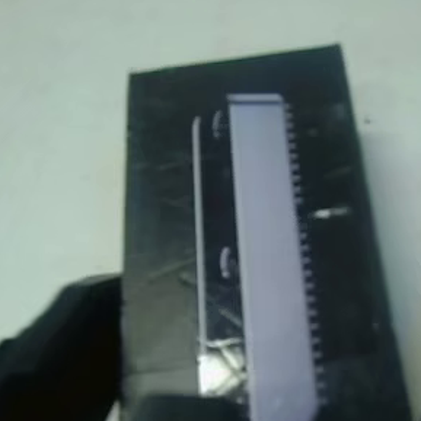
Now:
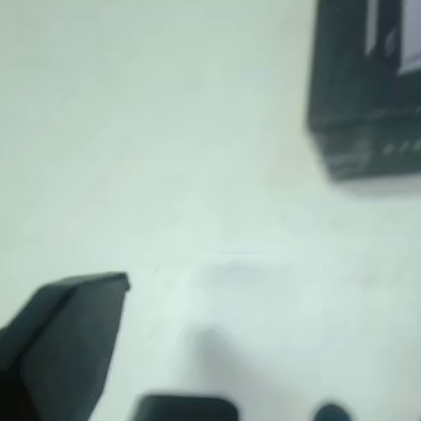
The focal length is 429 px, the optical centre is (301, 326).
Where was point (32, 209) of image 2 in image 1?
out of view
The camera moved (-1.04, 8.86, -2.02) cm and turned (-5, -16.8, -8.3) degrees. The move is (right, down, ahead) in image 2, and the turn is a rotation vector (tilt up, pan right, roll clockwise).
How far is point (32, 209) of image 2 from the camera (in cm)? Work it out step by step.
Match in image 1: out of view, so can't triangulate
Depth ≈ 15.7 cm
